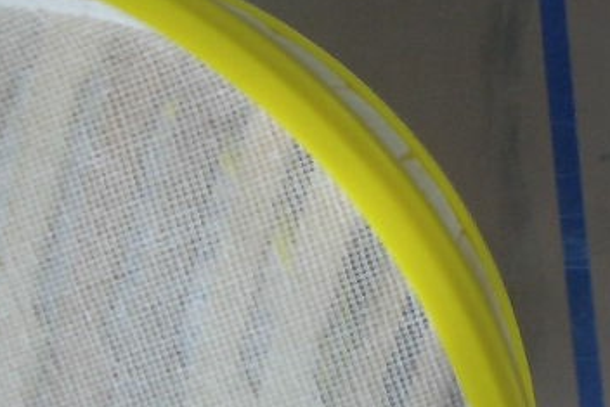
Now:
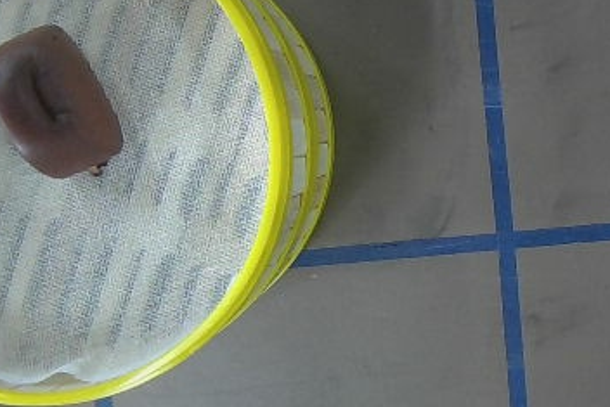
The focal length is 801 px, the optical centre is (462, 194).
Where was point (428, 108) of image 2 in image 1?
hidden
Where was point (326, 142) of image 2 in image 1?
hidden
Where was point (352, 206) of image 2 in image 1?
hidden
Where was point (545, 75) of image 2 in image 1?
out of view
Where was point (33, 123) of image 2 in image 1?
out of view
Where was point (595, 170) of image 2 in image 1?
out of view
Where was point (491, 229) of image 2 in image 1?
out of view
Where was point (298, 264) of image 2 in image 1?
out of view
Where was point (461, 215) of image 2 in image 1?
out of view
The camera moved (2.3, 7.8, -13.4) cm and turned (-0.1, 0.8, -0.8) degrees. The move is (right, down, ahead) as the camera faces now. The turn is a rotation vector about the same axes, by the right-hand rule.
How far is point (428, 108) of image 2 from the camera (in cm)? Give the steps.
Match in image 1: hidden, so can't triangulate
Depth ≈ 45.1 cm
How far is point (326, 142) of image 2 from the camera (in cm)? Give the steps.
Match in image 1: hidden, so can't triangulate
Depth ≈ 42.7 cm
